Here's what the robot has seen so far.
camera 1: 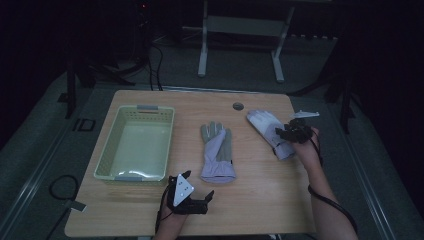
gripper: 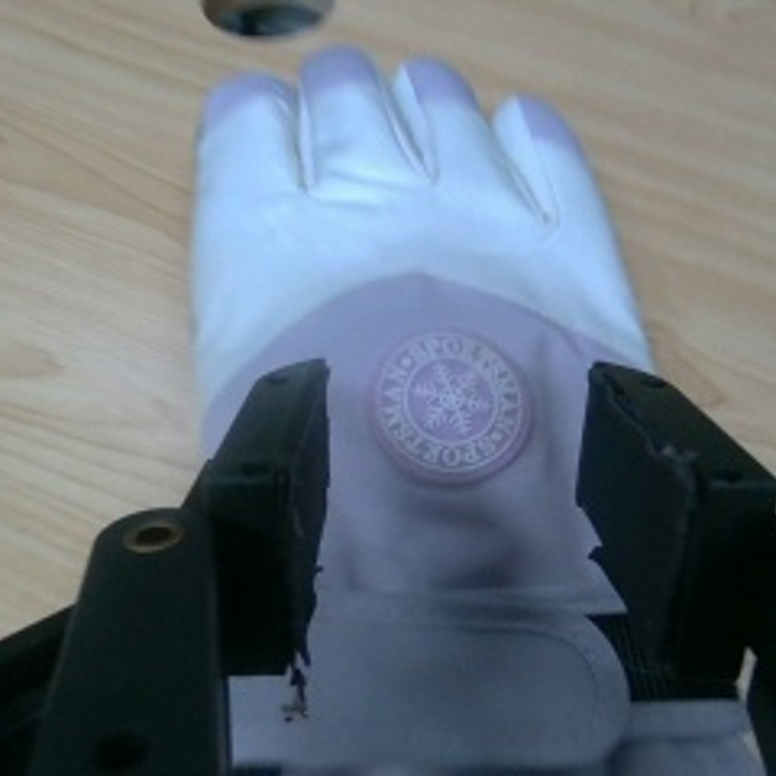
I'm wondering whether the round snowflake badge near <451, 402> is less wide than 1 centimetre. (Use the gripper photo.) No
